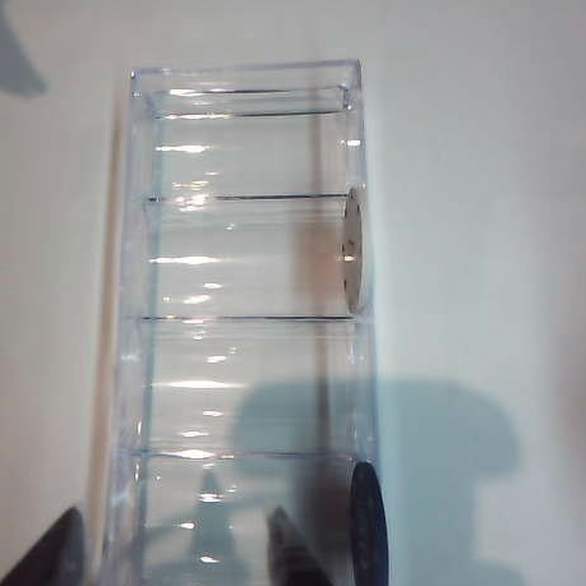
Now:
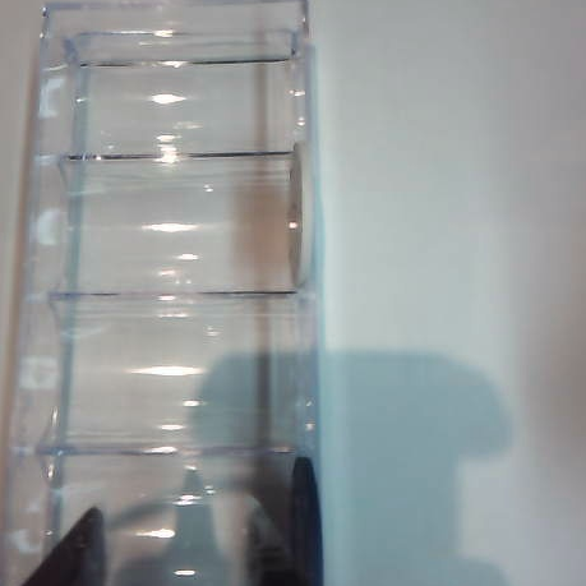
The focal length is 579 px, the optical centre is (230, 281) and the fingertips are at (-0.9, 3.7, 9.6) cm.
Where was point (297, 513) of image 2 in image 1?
[360, 513]
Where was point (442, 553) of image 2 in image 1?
[465, 555]
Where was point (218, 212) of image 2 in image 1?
[279, 246]
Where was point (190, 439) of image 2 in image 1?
[256, 446]
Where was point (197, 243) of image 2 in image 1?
[260, 273]
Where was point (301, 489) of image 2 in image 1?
[364, 491]
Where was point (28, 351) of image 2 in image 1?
[116, 367]
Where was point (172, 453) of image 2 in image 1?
[241, 458]
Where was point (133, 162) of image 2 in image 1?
[203, 202]
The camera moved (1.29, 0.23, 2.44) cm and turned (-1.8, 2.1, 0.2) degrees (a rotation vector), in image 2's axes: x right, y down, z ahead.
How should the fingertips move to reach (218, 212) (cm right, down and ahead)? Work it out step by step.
Same point in image 1: (279, 246)
Lens distortion: small
Without the rotation = (279, 246) rotated by (1.8, -2.1, -0.2) degrees = (258, 228)
Disparity in x = 258 - 218 = 40 px
Pixels from centre = 258 - 230 = 28 px
Depth = (focal length * move right - pixels from centre * move ahead) / disparity = (579 * 1.29 - 28 * 2.44) / 40 = (746.91 - 68.32) / 40 = 678.59 / 40 = 17.0 cm
Right of the camera = (x - centre x) * depth / focal length = (218 - 230) * 17.0 / 579 = -0.4 cm
Down from the camera = (y - centre y) * depth / focal length = (212 - 281) * 17.0 / 579 = -2.0 cm
From the fingertips = (right, down, depth) - fingertips = (-0.4, -2.0, 17.0) - (-0.9, 3.7, 9.6) = (0.5, -5.7, 7.4) cm
Between the fingers? no
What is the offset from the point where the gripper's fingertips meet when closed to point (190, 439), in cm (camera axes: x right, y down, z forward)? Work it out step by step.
Same point in image 1: (256, 446)
Lens distortion: small
Without the rotation = (256, 446) rotated by (1.8, -2.1, -0.2) degrees = (235, 426)
Disparity in x = 235 - 190 = 45 px
Pixels from centre = 235 - 230 = 5 px
Depth = (focal length * move right - pixels from centre * move ahead) / disparity = (579 * 1.29 - 5 * 2.44) / 45 = (746.91 - 12.2) / 45 = 734.71 / 45 = 16.3 cm
Right of the camera = (x - centre x) * depth / focal length = (190 - 230) * 16.3 / 579 = -1.1 cm
Down from the camera = (y - centre y) * depth / focal length = (439 - 281) * 16.3 / 579 = 4.4 cm
From the fingertips = (right, down, depth) - fingertips = (-1.1, 4.4, 16.3) - (-0.9, 3.7, 9.6) = (-0.2, 0.7, 6.7) cm
Between the fingers? no
